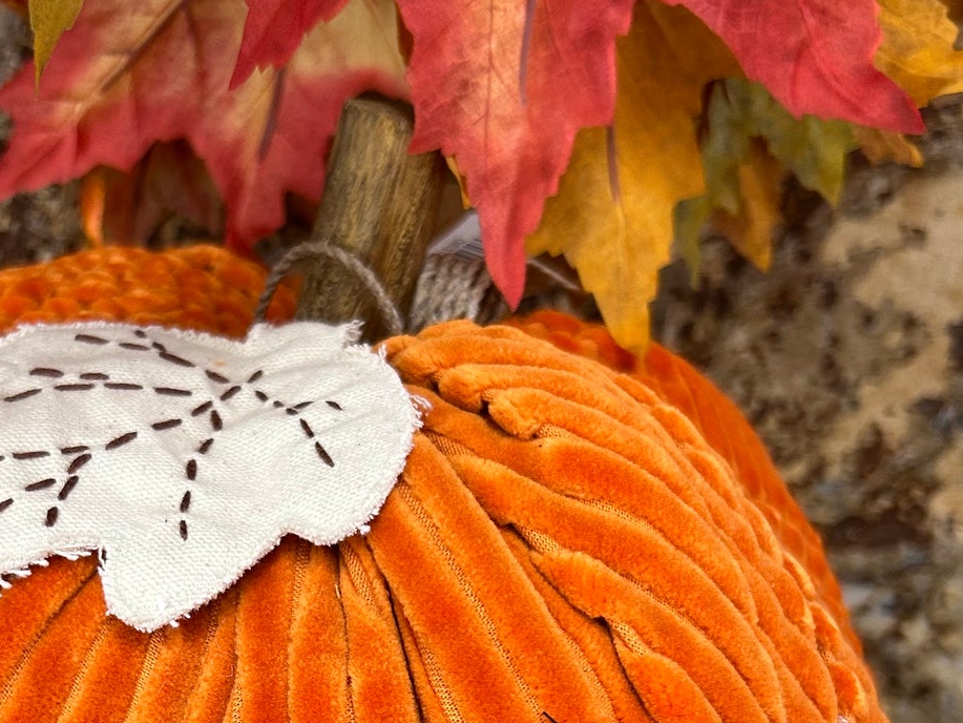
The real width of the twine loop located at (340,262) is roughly 0.9 in.
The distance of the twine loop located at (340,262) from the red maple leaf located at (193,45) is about 2.3 in.
